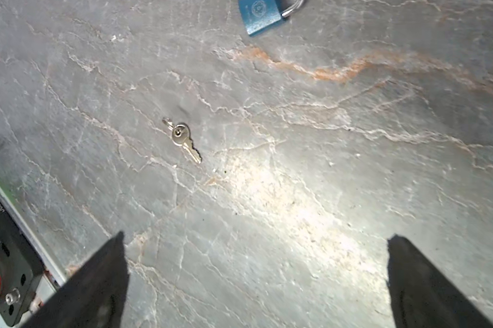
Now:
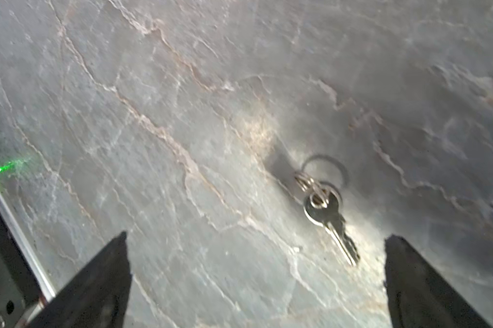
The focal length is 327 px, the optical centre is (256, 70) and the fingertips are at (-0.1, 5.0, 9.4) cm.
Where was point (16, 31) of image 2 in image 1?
[18, 90]
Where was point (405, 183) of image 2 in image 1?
[212, 110]
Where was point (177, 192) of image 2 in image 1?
[115, 157]
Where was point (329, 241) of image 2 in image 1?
[187, 154]
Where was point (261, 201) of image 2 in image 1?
[155, 145]
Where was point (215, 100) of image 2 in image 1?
[128, 97]
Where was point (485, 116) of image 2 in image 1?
[234, 67]
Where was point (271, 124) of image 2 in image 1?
[154, 100]
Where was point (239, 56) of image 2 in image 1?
[136, 69]
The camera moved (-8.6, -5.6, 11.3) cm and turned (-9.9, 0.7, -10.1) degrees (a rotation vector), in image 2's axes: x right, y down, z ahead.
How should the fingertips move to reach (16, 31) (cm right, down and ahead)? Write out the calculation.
In image 1: (18, 90)
Lens distortion: small, but non-square pixels can throw off triangulation
Depth by eye ≈ 20.6 cm
Right of the camera ≈ -15.2 cm
Down from the camera ≈ -2.3 cm
Offset = (right, down, depth) - fingertips = (-15.2, -2.3, 20.6) - (-0.1, 5.0, 9.4) = (-15.1, -7.3, 11.2) cm
Between the fingers? no
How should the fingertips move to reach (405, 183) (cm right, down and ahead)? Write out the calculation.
In image 1: (212, 110)
Lens distortion: small
Without the rotation = (212, 110) rotated by (9.9, -0.7, 10.1) degrees = (207, 45)
Shift in x = 207 - 405 = -198 px
Pixels from centre = 207 - 256 = -49 px
Depth = (focal length * move right - pixels from centre * move ahead) / shift = (327 * (-8.6) - (-49) * 11.3) / (-198) = (-2812.2 - (-553.7)) / (-198) = -2258.5 / (-198) = 11.4 cm
Right of the camera ≈ 5.2 cm
Down from the camera ≈ 3.7 cm
Offset = (right, down, depth) - fingertips = (5.2, 3.7, 11.4) - (-0.1, 5.0, 9.4) = (5.3, -1.3, 2.0) cm
Between the fingers? no
